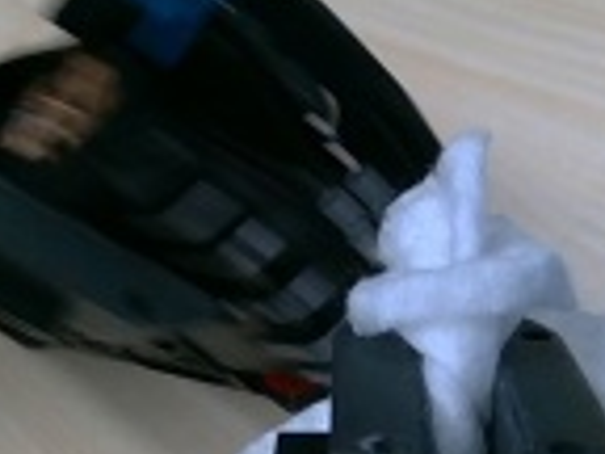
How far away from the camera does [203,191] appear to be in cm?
12.5

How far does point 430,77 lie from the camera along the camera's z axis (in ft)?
0.757

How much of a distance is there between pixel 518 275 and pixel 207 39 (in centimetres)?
5.4

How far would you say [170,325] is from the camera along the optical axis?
4.86 inches

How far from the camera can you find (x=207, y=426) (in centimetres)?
18.5

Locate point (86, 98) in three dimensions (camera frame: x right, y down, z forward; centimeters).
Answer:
(-2.8, -1.7, 12.4)

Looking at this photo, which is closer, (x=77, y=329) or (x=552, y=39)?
(x=77, y=329)

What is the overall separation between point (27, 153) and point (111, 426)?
89 millimetres

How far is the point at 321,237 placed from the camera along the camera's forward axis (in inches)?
5.22

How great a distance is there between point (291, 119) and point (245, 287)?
2.4 centimetres

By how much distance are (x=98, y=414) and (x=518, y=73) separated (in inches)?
4.91

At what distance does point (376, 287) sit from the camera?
9.7cm

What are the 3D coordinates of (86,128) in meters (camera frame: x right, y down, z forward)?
(-0.028, -0.013, 0.122)

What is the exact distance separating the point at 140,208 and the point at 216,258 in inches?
0.50

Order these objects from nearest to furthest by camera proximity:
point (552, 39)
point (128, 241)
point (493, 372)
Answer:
point (493, 372), point (128, 241), point (552, 39)

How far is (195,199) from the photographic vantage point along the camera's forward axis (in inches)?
4.90

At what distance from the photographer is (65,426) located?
0.200 metres

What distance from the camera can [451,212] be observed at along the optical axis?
0.111 m

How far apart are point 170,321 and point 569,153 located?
0.109m

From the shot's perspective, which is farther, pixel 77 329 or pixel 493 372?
pixel 77 329

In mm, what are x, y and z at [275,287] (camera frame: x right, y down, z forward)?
(-4, 9, 131)

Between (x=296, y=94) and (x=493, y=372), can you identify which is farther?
(x=296, y=94)

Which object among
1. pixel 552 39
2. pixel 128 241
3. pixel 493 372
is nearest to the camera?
pixel 493 372
